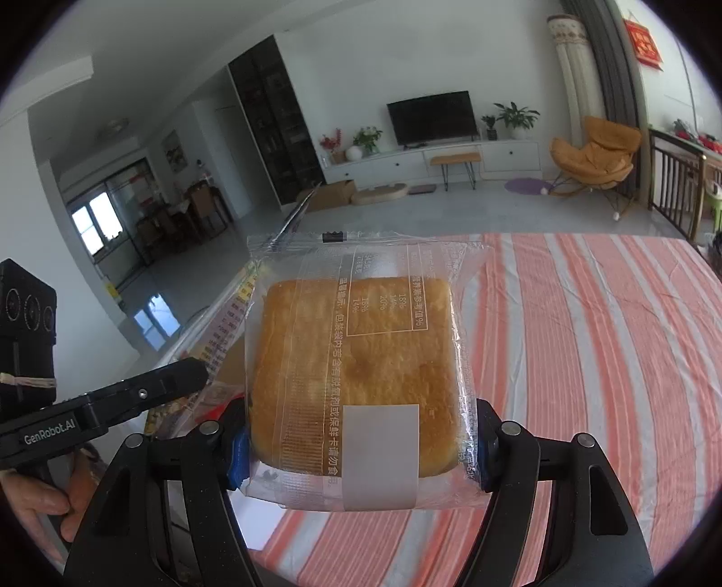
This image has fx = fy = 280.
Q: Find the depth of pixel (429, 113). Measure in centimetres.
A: ~226.0 cm
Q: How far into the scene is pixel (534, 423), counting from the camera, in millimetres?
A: ~244 mm
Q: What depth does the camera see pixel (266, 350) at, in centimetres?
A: ~8.7 cm
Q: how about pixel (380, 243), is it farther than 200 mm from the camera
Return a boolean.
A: false
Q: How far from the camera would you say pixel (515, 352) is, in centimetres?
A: ~33.0 cm
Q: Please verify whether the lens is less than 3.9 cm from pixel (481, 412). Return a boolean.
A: false
